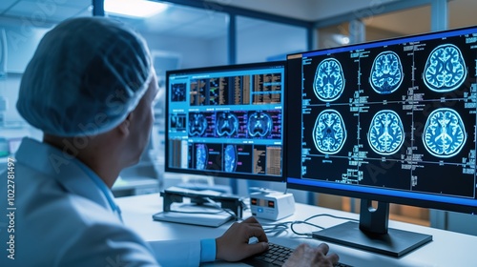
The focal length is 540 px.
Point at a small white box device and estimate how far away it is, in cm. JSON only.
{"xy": [272, 204], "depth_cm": 161.8}
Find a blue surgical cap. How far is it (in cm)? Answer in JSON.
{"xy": [84, 77], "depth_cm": 98.4}
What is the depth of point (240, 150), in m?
1.642
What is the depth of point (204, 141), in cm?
171.0
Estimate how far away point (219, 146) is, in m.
1.677
